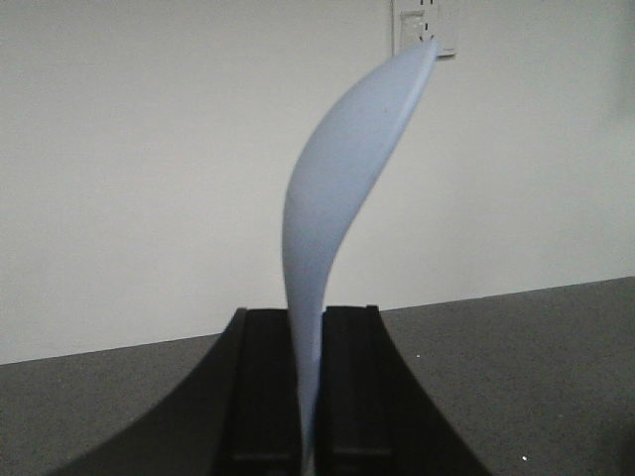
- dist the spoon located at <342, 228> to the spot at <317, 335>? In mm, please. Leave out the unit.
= 23
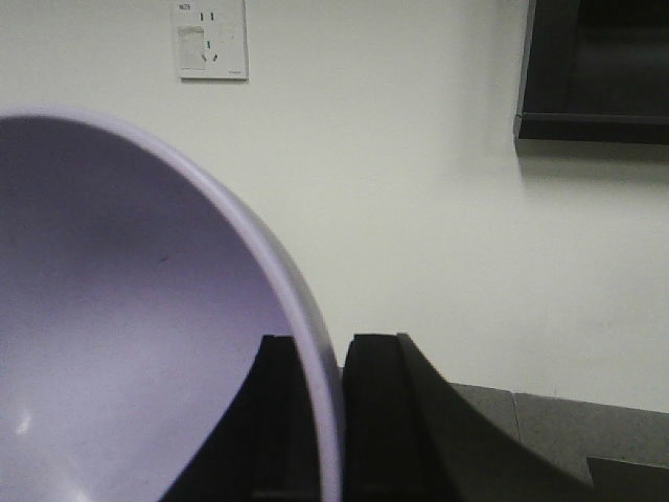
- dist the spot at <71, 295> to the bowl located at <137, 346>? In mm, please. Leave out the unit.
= 24
